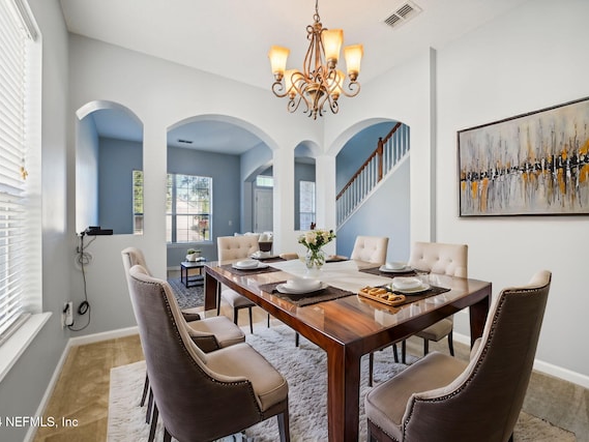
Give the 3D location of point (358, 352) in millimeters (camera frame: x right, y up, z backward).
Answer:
(229, -467, -1014)

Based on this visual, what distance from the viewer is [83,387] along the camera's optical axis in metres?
2.03

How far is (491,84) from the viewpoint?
2579 millimetres

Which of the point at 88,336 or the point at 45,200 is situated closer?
the point at 45,200

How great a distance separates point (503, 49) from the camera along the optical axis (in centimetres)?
249

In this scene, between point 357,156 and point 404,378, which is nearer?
point 404,378

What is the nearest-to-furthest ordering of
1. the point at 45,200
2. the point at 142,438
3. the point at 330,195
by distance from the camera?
the point at 142,438, the point at 45,200, the point at 330,195

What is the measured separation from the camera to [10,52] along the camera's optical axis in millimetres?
1567

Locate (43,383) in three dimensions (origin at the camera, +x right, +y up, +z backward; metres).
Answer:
(-1.57, -1.02, -1.79)

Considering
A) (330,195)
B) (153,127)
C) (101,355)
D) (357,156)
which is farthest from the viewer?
(357,156)

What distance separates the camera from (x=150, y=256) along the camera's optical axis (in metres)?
3.05

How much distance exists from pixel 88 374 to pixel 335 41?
3068 mm

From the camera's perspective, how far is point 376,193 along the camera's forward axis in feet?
16.8

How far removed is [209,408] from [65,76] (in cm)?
300

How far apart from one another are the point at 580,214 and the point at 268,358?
261 cm

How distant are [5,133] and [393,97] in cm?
346

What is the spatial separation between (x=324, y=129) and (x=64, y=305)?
3839 millimetres

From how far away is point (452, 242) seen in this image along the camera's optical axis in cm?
288

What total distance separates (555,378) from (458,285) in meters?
1.36

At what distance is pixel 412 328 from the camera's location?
1.22m

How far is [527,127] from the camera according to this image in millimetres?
2319

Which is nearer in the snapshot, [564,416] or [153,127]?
[564,416]

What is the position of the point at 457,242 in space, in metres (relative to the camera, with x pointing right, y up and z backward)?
(1.62, -0.22, -2.84)
